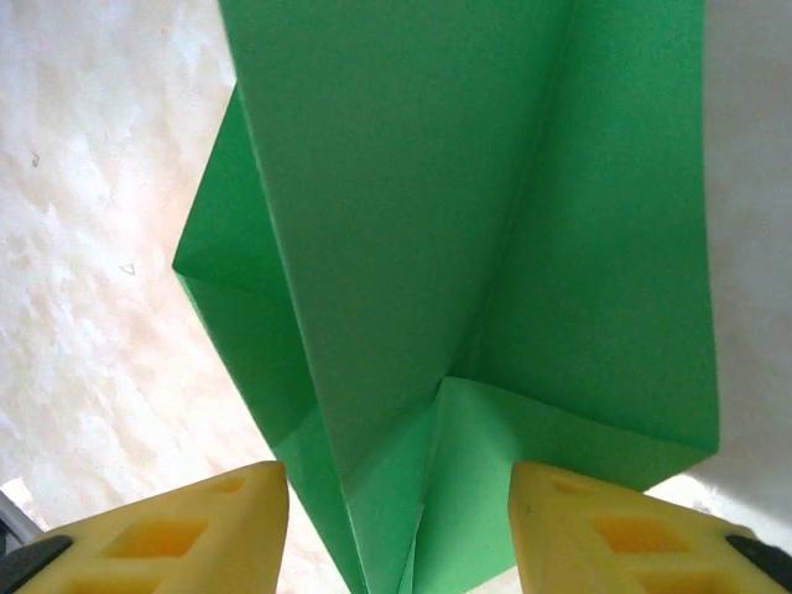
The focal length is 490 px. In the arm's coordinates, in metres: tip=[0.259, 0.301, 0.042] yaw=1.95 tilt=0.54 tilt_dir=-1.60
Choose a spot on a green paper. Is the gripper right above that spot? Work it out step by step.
Green paper: at (452, 188)
Where the gripper would land: (405, 479)
Gap right in the image ≈ 0.011 m
Gap up in the image ≈ 0.056 m
Image right, in the arm's axes = (cos(yaw), sin(yaw)) = (cos(1.95), sin(1.95)) = (-0.370, 0.929)
Image up, in the arm's axes = (-sin(yaw), cos(yaw)) = (-0.929, -0.370)
Move = gap right * image right + gap up * image up = 0.011 * (-0.370, 0.929) + 0.056 * (-0.929, -0.370) = (-0.056, -0.011) m
Goal = tip + move = (0.259, 0.301) + (-0.056, -0.011) = (0.203, 0.290) m
Length of the move = sqrt((-0.056)^2 + (-0.011)^2) = 0.057 m
Lined up (within 0.02 m)? 0.057 >= 0.02, so no
